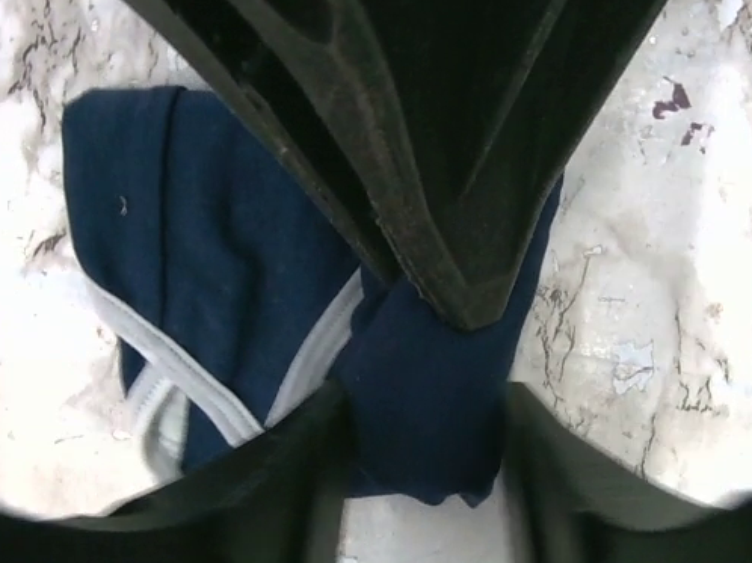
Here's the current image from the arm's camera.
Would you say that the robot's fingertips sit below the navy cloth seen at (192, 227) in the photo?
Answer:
Yes.
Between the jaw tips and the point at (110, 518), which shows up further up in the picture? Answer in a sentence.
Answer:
In the picture, the jaw tips appear further up.
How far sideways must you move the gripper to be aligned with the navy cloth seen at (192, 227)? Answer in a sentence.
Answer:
To be in line with the navy cloth seen at (192, 227), the fingertips should slide 2.1 inches left.
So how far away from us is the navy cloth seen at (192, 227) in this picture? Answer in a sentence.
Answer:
In camera coordinates, the navy cloth seen at (192, 227) has a depth of 5.4 inches.
